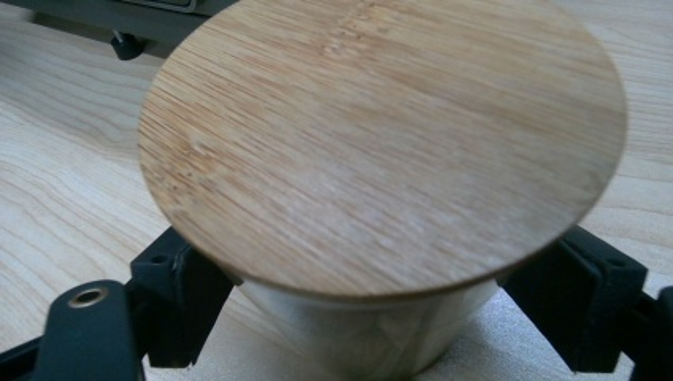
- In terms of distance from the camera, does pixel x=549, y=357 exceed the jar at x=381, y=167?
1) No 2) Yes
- 2
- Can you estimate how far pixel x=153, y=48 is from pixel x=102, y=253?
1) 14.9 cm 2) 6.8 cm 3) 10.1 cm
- 1
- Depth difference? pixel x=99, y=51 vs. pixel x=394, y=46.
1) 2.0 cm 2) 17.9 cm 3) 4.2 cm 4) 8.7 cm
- 2
